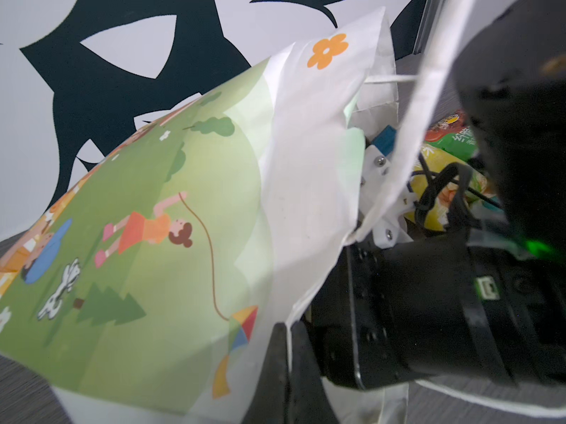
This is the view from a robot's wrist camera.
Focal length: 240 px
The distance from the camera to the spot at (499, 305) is 82 millimetres.
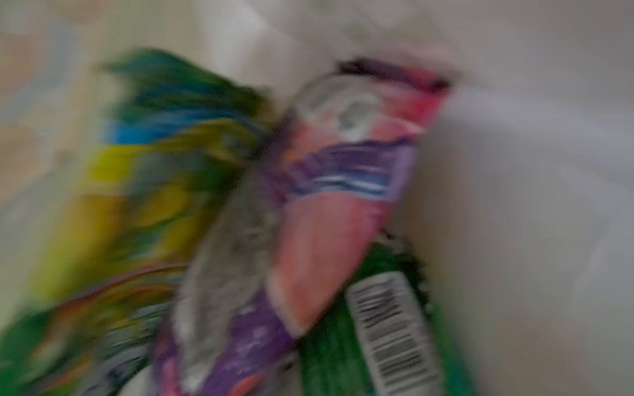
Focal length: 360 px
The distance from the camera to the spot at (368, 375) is 97 millimetres.
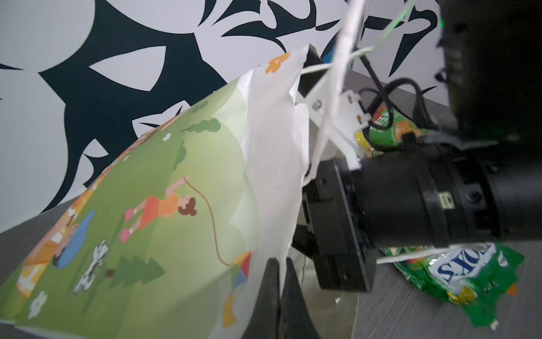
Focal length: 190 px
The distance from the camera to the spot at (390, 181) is 105 millimetres.
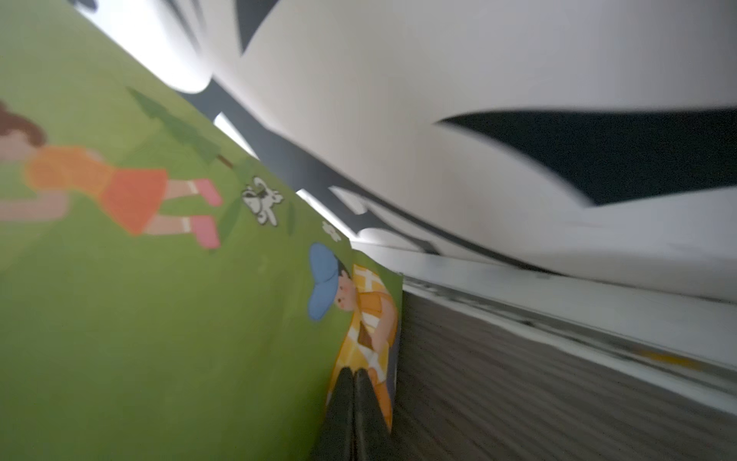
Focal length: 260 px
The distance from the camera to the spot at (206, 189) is 84 millimetres.
